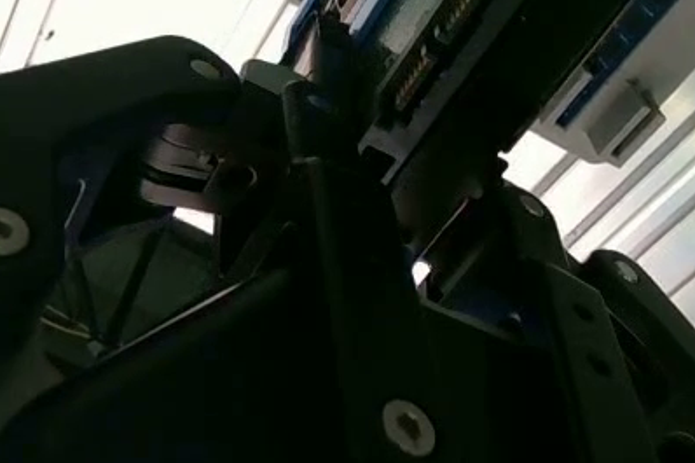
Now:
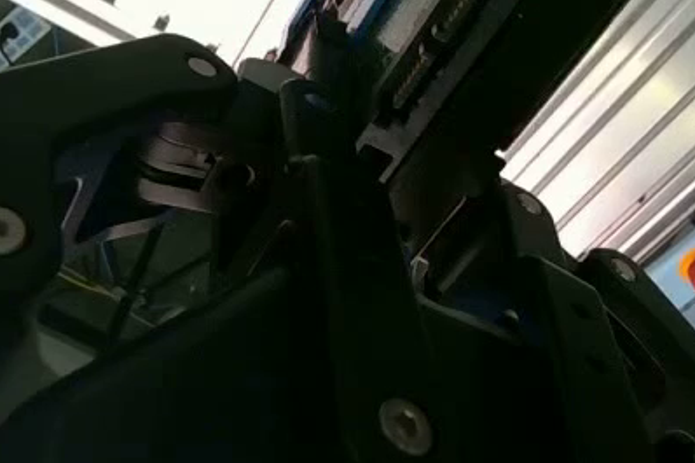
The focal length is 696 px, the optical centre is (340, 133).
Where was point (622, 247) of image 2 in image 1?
hidden
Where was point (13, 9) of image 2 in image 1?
out of view
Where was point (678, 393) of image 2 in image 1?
on the gripper
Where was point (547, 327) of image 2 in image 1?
on the gripper
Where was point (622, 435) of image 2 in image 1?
on the gripper
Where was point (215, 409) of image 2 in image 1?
on the gripper
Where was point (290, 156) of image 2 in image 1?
on the gripper
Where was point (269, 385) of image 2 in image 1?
on the gripper
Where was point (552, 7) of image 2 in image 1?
moved
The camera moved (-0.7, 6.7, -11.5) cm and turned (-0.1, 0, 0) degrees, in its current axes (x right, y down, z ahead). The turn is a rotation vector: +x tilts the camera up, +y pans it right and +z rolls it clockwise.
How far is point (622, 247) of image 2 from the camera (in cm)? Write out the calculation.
Match in image 1: hidden, so can't triangulate
Depth ≈ 59.2 cm
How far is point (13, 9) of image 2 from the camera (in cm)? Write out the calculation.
Match in image 1: out of view, so can't triangulate
Depth ≈ 139.5 cm
